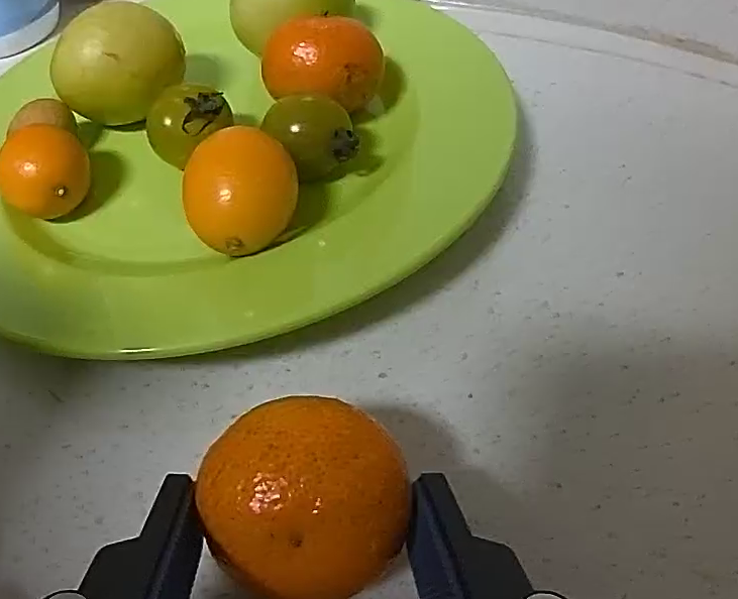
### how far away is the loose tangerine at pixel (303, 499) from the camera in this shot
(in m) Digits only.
0.101

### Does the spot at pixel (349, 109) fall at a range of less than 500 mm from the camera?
yes

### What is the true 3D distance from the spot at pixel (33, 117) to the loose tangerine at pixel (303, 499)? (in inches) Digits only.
6.9

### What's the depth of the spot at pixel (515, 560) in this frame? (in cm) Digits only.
9.2

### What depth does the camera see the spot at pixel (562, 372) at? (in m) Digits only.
0.156

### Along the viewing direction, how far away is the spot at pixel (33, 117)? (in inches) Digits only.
7.6

